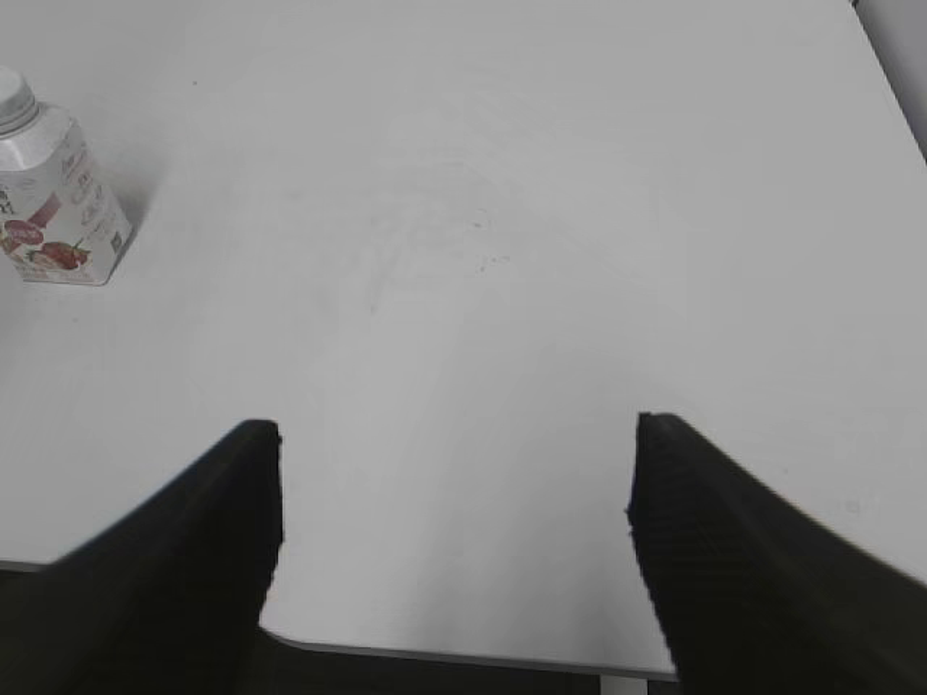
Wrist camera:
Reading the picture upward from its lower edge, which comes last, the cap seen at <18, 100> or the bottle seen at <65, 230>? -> the cap
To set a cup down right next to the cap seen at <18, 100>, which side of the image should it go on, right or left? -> left
